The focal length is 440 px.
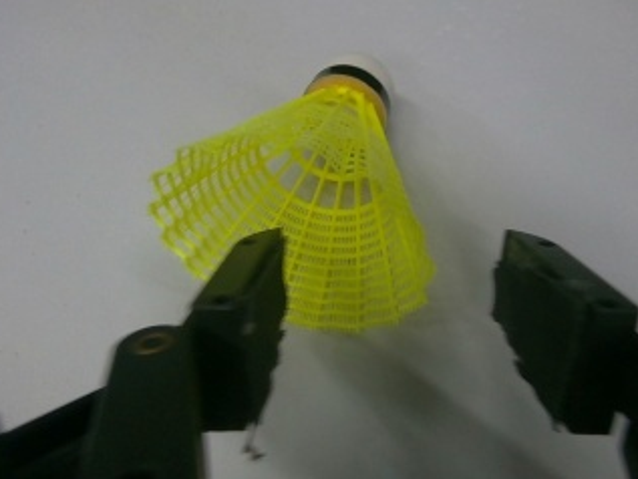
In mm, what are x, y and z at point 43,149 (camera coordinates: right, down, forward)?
(-93, -30, 154)

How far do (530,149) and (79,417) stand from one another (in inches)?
5.54

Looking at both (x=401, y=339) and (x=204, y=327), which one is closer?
(x=204, y=327)

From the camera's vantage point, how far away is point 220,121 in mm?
154

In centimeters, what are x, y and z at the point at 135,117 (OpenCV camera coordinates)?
(-6.4, -4.3, 15.7)

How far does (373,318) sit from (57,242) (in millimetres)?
100

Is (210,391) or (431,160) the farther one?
(431,160)

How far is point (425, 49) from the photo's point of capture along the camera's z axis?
0.160 m

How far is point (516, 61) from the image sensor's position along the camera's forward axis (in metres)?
0.155

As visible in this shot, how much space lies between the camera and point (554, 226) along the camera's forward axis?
5.12 inches

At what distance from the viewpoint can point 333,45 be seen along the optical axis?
164mm

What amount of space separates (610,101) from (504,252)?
0.095m

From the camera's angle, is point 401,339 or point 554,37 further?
point 554,37

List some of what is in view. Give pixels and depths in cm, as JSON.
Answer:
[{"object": "white counter", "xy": [626, 97], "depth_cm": 14.6}]

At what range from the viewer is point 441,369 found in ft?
0.383

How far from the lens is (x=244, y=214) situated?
132mm

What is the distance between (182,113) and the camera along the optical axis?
15.6cm
